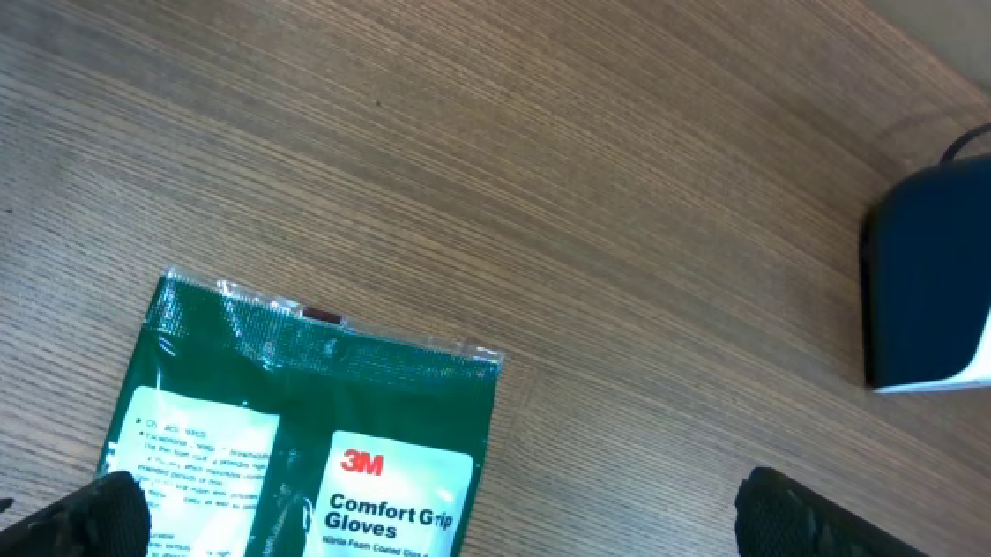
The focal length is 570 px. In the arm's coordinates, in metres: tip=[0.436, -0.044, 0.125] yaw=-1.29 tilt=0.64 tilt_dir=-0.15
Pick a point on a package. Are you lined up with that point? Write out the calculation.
Package: at (297, 434)
Spot straight below the gripper: (340, 427)
Offset right in the picture ≈ -0.015 m
Offset up in the picture ≈ -0.003 m
Picture right, in the arm's axes = (cos(yaw), sin(yaw)) = (cos(-1.29), sin(-1.29)) = (0.277, -0.961)
Picture up, in the arm's axes = (-sin(yaw), cos(yaw)) = (0.961, 0.277)
Move = offset right × picture right + offset up × picture up = -0.015 × (0.277, -0.961) + (-0.003) × (0.961, 0.277) = (-0.007, 0.014) m
Target = tip + move = (0.436, -0.044) + (-0.007, 0.014) = (0.429, -0.030) m
Length of the move = √((-0.007)² + 0.014²) = 0.016 m
Lined up (within 0.02 m)? 0.016 < 0.02, so yes
